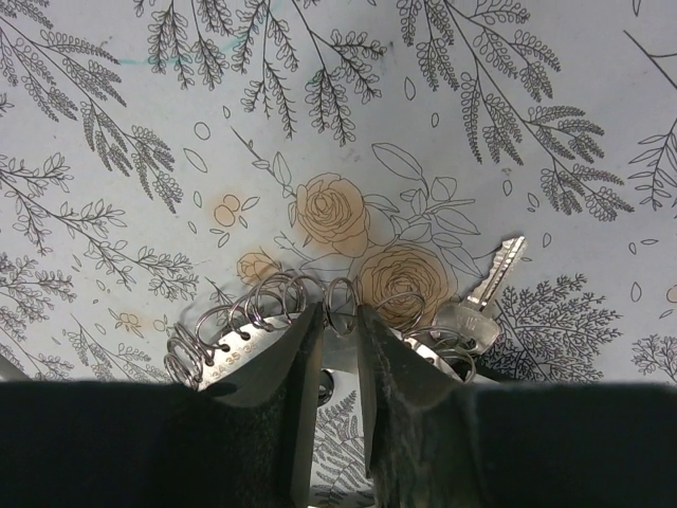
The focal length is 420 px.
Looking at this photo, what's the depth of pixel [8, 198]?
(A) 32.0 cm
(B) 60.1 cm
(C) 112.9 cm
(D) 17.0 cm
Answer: (D) 17.0 cm
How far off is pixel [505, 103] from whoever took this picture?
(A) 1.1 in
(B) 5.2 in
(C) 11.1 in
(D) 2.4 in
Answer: (B) 5.2 in
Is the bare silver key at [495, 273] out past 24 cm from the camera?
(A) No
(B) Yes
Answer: (A) No
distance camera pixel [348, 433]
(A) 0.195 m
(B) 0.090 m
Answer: (A) 0.195 m
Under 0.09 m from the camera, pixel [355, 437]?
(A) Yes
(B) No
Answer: (B) No
